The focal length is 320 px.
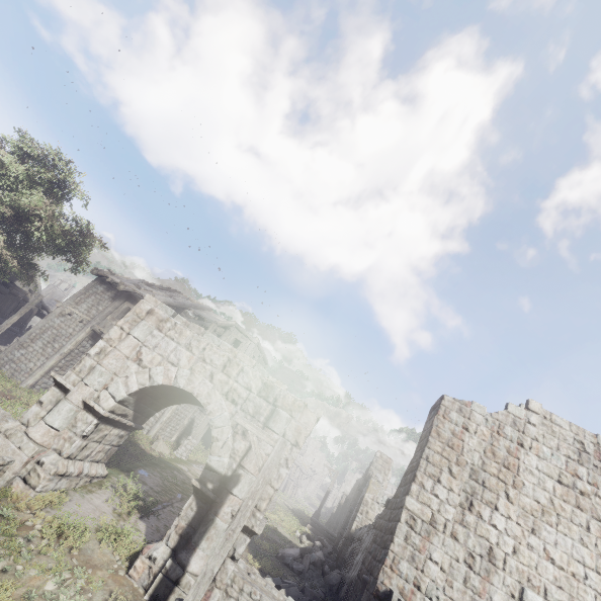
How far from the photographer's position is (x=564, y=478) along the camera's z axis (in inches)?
376

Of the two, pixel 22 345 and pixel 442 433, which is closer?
pixel 442 433

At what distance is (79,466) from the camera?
9.98 m

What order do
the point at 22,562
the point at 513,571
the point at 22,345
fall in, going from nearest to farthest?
the point at 22,562, the point at 513,571, the point at 22,345

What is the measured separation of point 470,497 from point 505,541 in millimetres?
1224

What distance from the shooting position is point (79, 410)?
9856 mm

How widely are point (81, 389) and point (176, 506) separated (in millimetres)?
6054

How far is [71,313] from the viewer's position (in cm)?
1947

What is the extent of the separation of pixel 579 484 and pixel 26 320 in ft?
136

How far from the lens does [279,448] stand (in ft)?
25.4

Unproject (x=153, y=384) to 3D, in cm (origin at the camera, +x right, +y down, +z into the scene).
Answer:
(-465, 269, 1026)

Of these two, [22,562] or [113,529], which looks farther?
[113,529]

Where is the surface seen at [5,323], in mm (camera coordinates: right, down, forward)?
(-19194, 1523, 21178)

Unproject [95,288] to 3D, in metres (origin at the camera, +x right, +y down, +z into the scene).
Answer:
(-13.14, -0.70, 20.83)

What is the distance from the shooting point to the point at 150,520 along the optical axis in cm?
1058

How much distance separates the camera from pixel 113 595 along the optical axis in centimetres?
707

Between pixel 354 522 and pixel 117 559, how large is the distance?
12383mm

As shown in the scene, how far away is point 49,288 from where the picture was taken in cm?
7026

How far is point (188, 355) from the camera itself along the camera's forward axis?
10915 mm

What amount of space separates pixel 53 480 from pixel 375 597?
9.10 metres

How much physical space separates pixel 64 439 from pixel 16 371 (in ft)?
38.1

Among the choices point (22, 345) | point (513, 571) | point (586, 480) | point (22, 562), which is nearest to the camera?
point (22, 562)
